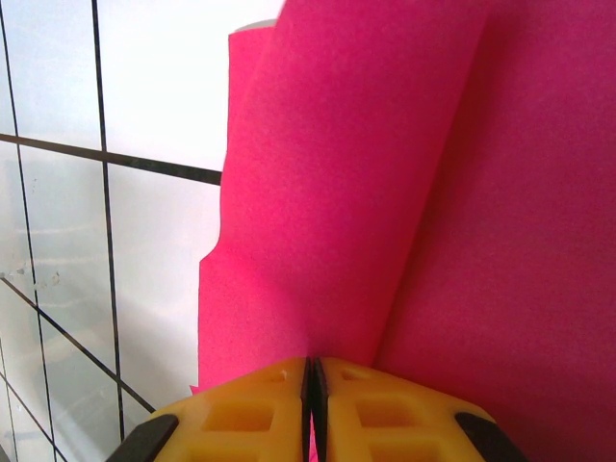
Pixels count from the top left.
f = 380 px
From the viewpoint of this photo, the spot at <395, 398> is 6.9 centimetres away.
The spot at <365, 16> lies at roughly 7.1 centimetres from the camera.
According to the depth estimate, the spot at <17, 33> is 17.9 centimetres from the camera.
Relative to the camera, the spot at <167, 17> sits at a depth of 10.9 centimetres.
